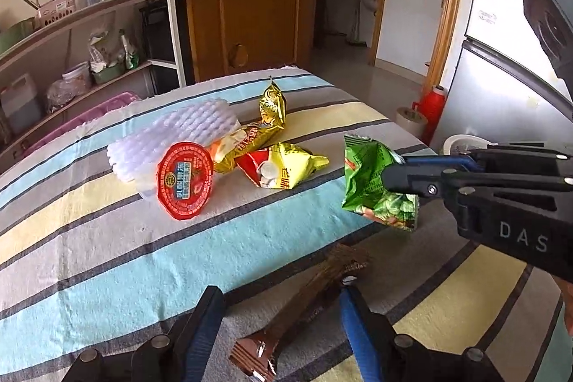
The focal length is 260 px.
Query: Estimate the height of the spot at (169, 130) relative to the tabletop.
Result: about 2.9cm
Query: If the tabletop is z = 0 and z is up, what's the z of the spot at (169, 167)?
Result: about 3.6cm
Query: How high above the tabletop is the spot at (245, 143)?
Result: about 1.7cm
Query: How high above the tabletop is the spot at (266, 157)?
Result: about 2.1cm
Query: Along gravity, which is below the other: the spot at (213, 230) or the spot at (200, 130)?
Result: the spot at (213, 230)
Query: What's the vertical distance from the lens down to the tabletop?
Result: about 12.1cm
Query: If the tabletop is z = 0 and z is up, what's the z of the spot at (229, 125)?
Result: about 1.8cm
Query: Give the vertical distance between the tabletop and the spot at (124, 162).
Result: about 2.7cm
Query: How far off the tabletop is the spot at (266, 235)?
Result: about 0.0cm
